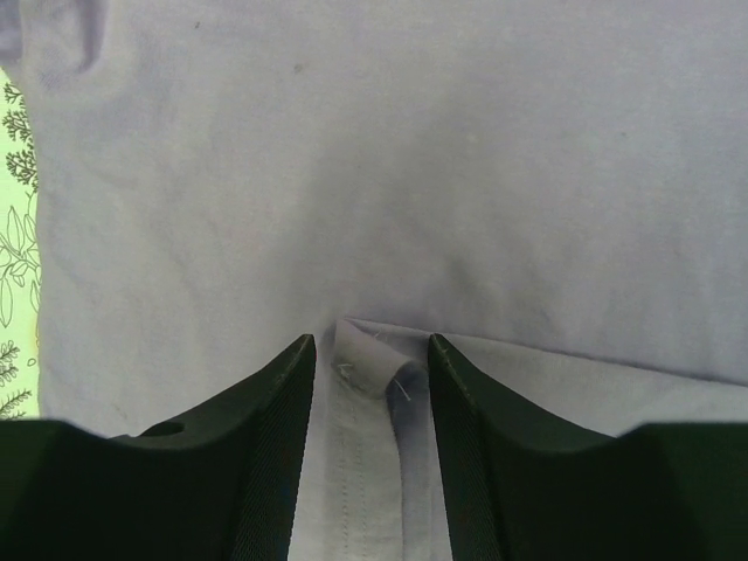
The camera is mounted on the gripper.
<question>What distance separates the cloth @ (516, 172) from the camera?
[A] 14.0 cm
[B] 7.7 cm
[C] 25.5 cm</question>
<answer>[A]</answer>
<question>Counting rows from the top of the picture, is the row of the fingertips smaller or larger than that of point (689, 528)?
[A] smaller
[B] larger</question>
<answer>[A]</answer>
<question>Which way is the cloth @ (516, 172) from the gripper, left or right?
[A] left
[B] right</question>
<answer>[B]</answer>
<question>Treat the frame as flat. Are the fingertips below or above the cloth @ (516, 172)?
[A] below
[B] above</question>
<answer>[A]</answer>
